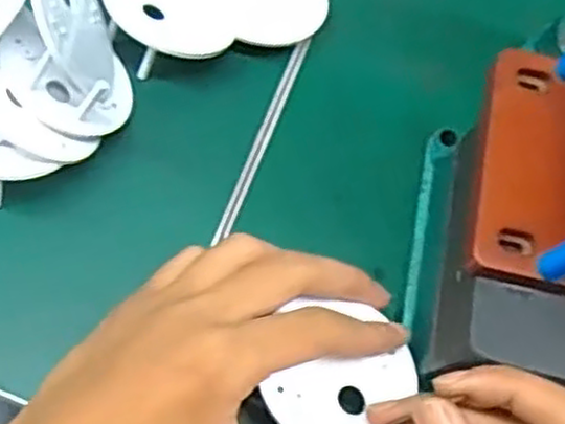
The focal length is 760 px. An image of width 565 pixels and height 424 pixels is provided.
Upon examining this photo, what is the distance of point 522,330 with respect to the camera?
0.287 m

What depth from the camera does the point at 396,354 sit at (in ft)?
1.007

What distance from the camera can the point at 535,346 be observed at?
28.7 cm

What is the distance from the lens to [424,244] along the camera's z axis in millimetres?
340

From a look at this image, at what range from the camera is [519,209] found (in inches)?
11.30

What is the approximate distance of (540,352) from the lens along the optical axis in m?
0.287

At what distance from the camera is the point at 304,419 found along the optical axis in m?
0.282

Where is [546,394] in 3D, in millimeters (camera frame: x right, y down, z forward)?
(78, 57, 252)

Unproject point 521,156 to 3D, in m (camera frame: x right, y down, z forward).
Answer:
(0.080, -0.017, 0.297)

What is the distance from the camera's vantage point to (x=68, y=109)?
12.52 inches

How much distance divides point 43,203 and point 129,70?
74mm

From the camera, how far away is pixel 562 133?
0.997 feet

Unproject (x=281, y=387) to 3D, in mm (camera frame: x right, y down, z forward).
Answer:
(-2, 66, 285)
